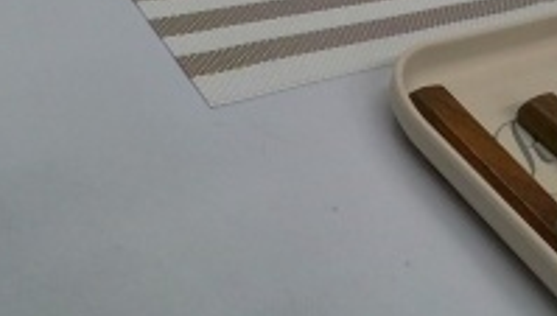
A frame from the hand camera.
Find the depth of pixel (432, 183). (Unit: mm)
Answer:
about 205mm
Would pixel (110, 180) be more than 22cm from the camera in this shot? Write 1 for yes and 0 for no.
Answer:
0
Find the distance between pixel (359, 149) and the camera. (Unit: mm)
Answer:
about 207mm
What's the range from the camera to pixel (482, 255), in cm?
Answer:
about 19.0cm
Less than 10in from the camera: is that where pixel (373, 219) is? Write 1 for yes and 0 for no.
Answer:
1
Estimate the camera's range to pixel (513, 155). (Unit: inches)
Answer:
about 8.7in
